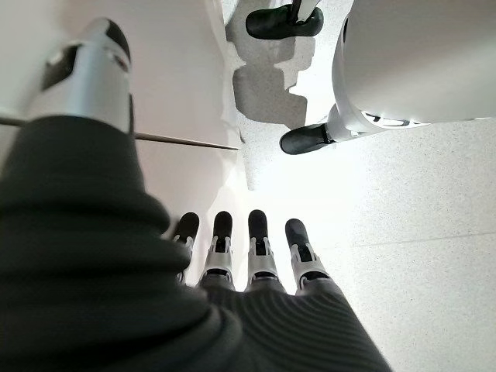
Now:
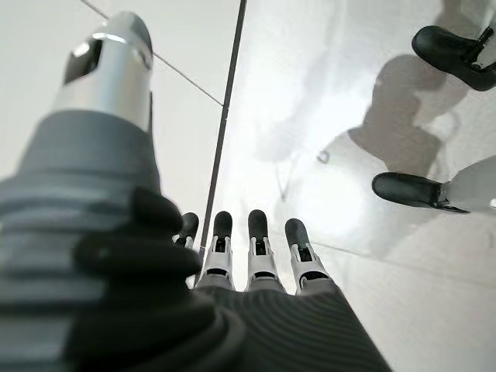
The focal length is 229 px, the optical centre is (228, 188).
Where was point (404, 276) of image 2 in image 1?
[452, 250]
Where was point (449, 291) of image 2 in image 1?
[490, 248]
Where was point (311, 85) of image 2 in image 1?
[316, 111]
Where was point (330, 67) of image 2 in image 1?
[327, 90]
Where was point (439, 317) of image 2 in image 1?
[490, 272]
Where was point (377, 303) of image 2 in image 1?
[437, 282]
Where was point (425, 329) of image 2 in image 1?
[482, 287]
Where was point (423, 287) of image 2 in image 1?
[469, 253]
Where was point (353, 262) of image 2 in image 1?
[406, 255]
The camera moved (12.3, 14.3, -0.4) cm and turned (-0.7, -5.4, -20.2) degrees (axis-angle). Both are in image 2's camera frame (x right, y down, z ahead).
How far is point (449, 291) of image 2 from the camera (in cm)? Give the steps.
In image 1: (490, 248)
Lens distortion: too large to triangulate
Estimated depth: about 50.8 cm
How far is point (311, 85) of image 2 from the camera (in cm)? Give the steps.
In image 1: (316, 111)
Lens distortion: small
Corrected for the turn = (316, 111) rotated by (0.7, 5.4, 20.2) degrees = (365, 145)
Parallax in y = 145 - 85 = 60 px
Pixels from centre = 145 - 188 = -43 px
Depth = (focal length * move down - pixels from centre * move ahead) / parallax = (229 * 14.3 - (-43) * (-0.4)) / 60 = (3274.7 - 17.2) / 60 = 3257.5 / 60 = 54.3 cm
